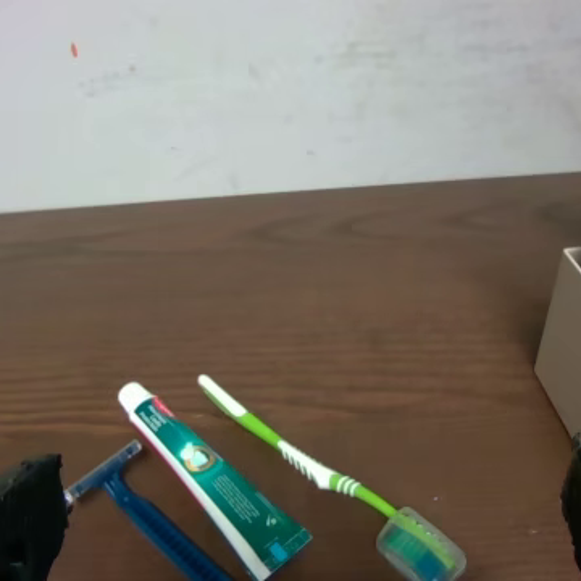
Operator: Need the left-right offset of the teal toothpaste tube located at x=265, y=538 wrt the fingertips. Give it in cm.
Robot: 1.7cm left.
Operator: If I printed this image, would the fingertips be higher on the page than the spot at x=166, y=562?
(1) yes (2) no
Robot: 1
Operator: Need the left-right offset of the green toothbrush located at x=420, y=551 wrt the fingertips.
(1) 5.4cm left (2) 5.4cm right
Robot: 2
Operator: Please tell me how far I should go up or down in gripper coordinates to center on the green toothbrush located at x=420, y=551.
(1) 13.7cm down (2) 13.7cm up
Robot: 1
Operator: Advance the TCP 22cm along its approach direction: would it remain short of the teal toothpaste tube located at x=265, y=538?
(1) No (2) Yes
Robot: 1
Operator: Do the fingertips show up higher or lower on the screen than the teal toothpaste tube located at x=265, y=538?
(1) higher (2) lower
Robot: 1
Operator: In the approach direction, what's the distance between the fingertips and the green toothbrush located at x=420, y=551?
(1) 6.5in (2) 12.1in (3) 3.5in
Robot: 3
